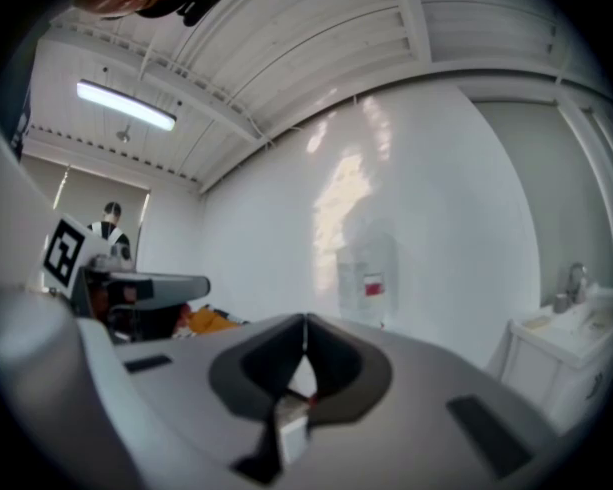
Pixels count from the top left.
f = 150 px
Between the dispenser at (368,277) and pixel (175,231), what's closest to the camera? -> dispenser at (368,277)
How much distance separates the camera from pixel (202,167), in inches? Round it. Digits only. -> 84
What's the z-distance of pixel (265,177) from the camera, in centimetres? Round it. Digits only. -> 162
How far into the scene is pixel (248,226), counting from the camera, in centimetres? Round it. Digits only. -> 166
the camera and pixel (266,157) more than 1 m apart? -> Yes
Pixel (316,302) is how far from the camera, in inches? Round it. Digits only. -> 41
